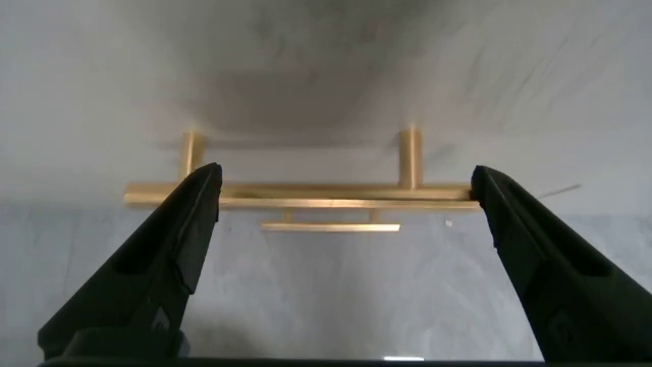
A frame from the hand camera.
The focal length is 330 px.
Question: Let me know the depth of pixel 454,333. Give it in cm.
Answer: approx. 49.8 centimeters

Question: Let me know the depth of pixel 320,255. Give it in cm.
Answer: approx. 54.8 centimeters

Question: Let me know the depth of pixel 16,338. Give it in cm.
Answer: approx. 57.6 centimeters

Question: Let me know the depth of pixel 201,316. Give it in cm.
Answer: approx. 54.5 centimeters

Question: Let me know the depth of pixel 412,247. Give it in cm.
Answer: approx. 53.9 centimeters

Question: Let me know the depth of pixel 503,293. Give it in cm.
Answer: approx. 50.7 centimeters

